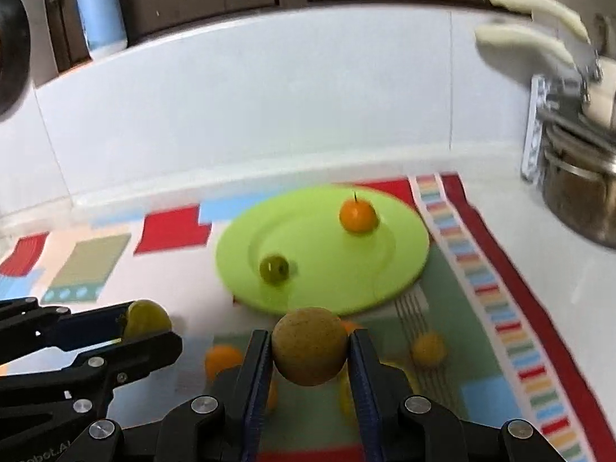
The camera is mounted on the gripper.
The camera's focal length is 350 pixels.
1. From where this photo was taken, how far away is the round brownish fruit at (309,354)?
Around 109 mm.
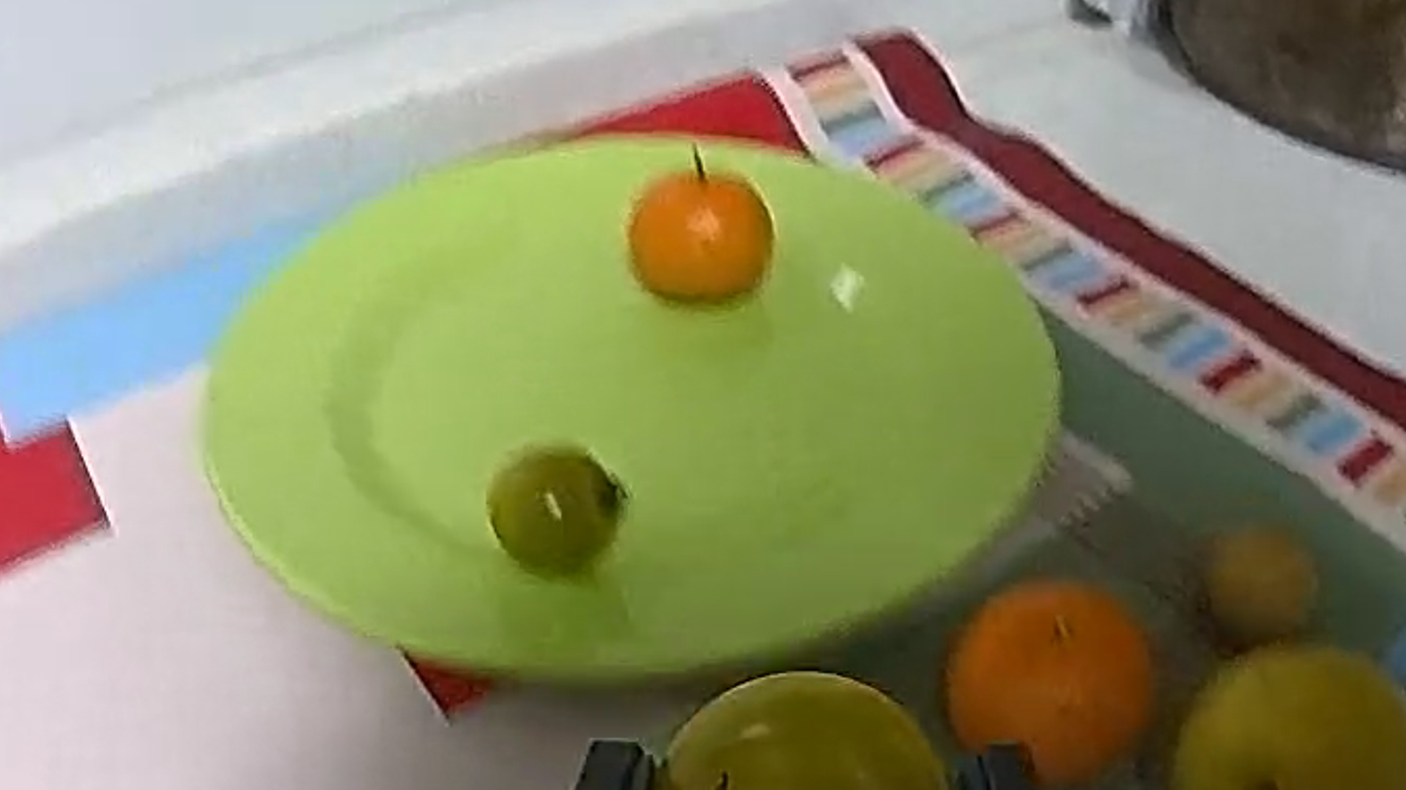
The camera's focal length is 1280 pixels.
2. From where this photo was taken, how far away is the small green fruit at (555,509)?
Around 272 mm.
